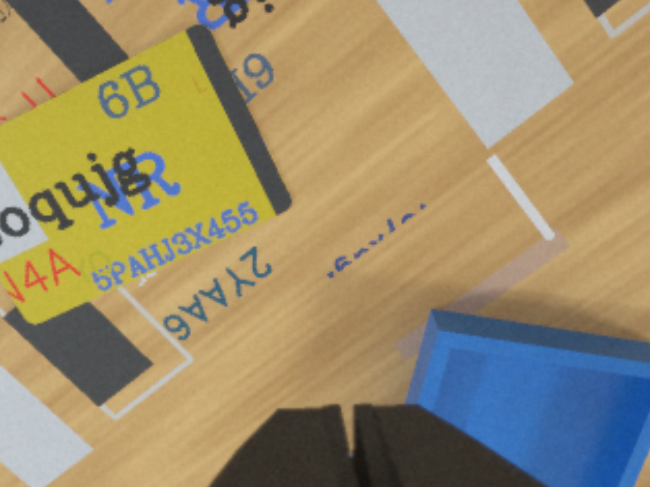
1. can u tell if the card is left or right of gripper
left
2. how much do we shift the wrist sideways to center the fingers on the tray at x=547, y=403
right by 8 cm
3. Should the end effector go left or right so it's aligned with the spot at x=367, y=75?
right
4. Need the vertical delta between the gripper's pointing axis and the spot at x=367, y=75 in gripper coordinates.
up by 2 cm
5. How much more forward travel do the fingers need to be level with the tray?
15 cm
